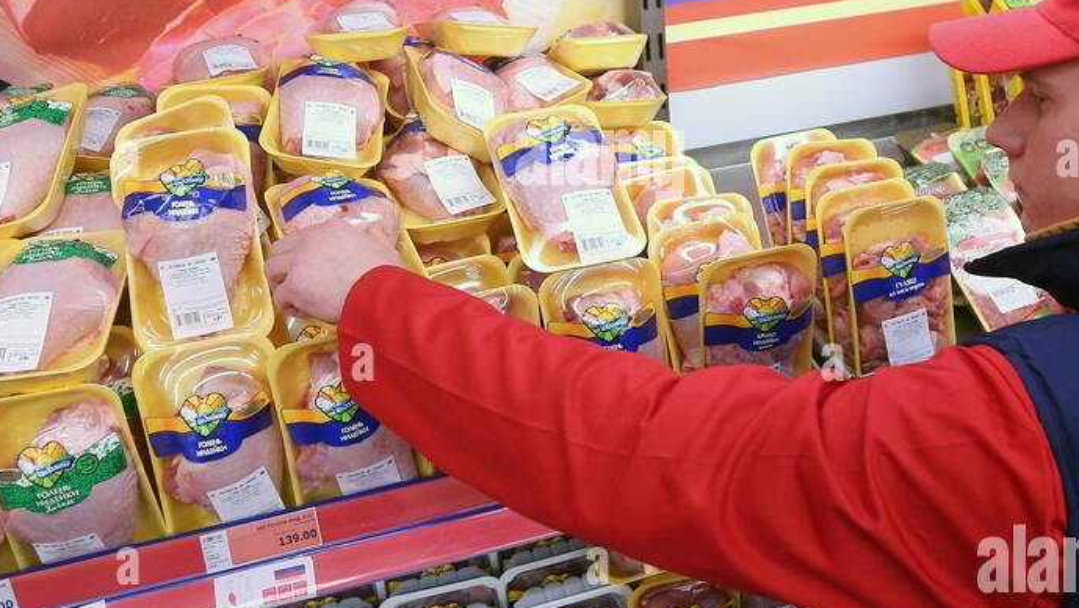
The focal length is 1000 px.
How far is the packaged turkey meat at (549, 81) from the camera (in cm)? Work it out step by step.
Endpoints: (505, 87), (590, 81)
Actual span ≈ 15.7 cm
Span in pixels = √((590 − 505)² + (87 − 81)²) = 85 px
Depth = focal length × actual span / span in pixels = 1000 × 15.7 / 85 = 184.7 cm
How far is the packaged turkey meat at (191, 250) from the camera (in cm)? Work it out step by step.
Endpoints: (174, 132), (207, 342)
Actual span ≈ 29.7 cm
Span in pixels = √((207 − 174)² + (342 − 132)²) = 213 px
Depth = focal length × actual span / span in pixels = 1000 × 29.7 / 213 = 139.4 cm
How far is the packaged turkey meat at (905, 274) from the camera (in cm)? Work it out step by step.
Endpoints: (893, 202), (905, 365)
Actual span ≈ 26.4 cm
Span in pixels = √((905 − 893)² + (365 − 202)²) = 163 px
Depth = focal length × actual span / span in pixels = 1000 × 26.4 / 163 = 162.0 cm
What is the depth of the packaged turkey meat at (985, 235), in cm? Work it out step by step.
Endpoints: (961, 192), (1019, 322)
Actual span ≈ 27.0 cm
Span in pixels = √((1019 − 961)² + (322 − 192)²) = 142 px
Depth = focal length × actual span / span in pixels = 1000 × 27.0 / 142 = 190.1 cm
